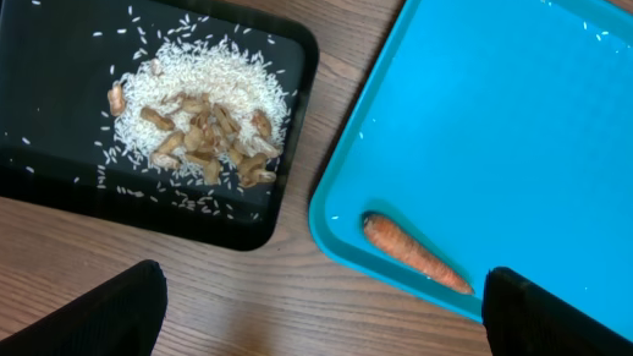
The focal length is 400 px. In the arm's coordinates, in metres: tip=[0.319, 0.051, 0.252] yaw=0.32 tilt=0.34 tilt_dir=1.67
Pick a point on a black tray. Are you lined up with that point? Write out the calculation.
Black tray: pixel (22, 67)
Spot straight below the gripper: (301, 144)
Error right in the picture ≈ -0.232 m
Error up in the picture ≈ 0.063 m
Picture right, in the arm's axes = (cos(yaw), sin(yaw)) = (cos(0.32), sin(0.32)) = (0.949, 0.315)
Picture up, in the arm's axes = (-sin(yaw), cos(yaw)) = (-0.315, 0.949)
Move = error right * picture right + error up * picture up = -0.232 * (0.949, 0.315) + 0.063 * (-0.315, 0.949) = (-0.240, -0.013) m
Goal = tip + move = (0.319, 0.051) + (-0.240, -0.013) = (0.079, 0.038) m
Distance to move = sqrt((-0.240)^2 + (-0.013)^2) = 0.240 m
Lined up (within 0.02 m)? 0.240 >= 0.02, so no
